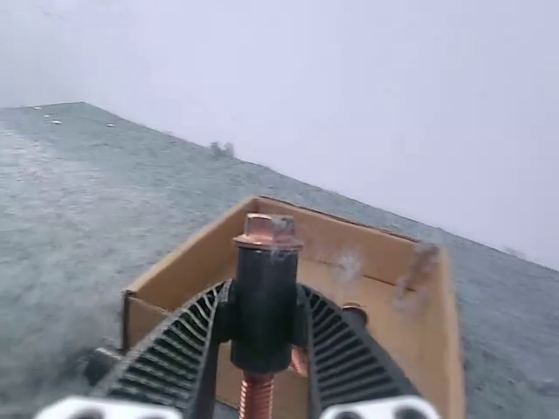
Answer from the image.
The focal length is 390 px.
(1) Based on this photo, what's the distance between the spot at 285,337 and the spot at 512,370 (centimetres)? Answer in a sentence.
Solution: The spot at 285,337 and the spot at 512,370 sit about 20.8 centimetres from each other.
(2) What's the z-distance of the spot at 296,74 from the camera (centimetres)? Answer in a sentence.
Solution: The spot at 296,74 has a depth from the camera of 48.7 centimetres.
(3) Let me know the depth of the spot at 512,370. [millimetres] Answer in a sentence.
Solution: The spot at 512,370 appears at a camera distance of 254 millimetres.
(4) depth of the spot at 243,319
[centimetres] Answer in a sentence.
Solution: The spot at 243,319 is at a depth of 11.9 centimetres.
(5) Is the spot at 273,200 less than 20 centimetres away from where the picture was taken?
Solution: No.
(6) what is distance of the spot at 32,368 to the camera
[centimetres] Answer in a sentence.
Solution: Seen from the camera, the spot at 32,368 lies at a depth of 18.8 centimetres.
